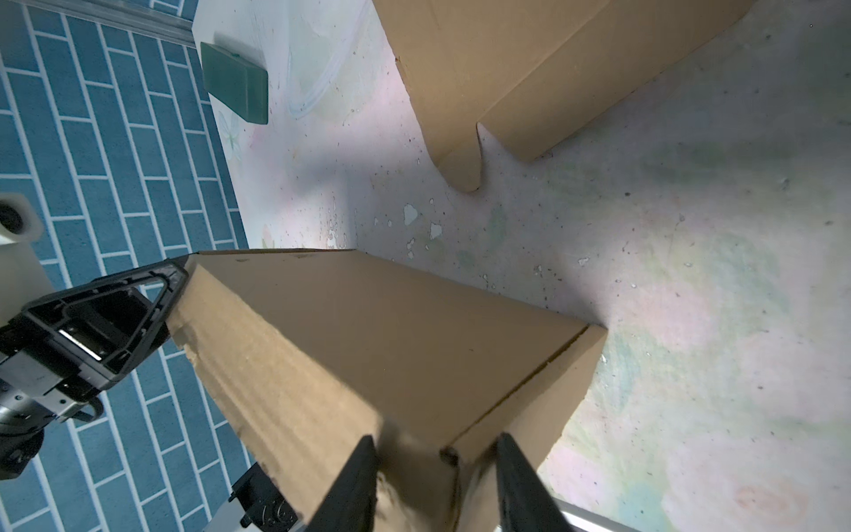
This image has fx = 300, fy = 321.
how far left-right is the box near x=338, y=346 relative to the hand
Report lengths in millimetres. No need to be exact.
37 mm left

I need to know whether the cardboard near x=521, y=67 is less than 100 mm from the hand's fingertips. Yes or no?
no

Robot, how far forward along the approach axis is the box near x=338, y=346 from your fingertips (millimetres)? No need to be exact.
36 mm

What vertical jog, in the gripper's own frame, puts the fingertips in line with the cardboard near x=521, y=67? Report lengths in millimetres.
114 mm up

